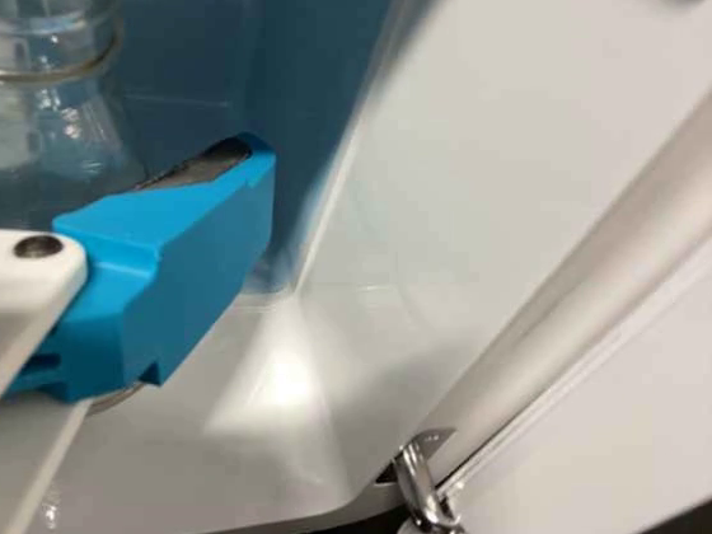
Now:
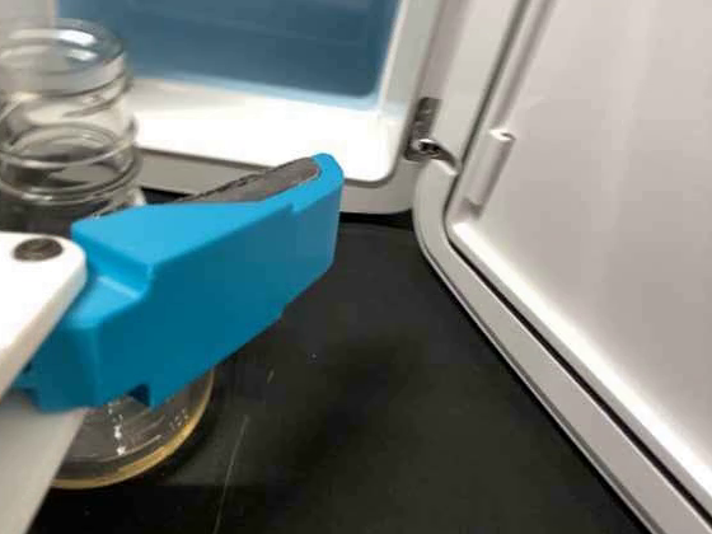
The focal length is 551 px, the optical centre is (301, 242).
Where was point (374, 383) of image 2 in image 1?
out of view
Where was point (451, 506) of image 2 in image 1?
out of view
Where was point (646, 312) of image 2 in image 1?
out of view
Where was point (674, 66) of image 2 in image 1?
out of view
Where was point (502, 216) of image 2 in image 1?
out of view
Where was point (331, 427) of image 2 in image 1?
out of view
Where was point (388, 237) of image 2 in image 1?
out of view
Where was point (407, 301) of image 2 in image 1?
out of view
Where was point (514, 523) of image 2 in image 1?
out of view
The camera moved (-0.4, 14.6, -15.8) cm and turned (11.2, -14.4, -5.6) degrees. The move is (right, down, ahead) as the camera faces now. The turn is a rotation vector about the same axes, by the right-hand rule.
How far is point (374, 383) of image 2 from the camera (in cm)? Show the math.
Match in image 1: out of view, so can't triangulate
Depth by eye ≈ 23.2 cm
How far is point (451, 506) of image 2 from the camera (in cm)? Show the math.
Match in image 1: out of view, so can't triangulate
Depth by eye ≈ 19.6 cm
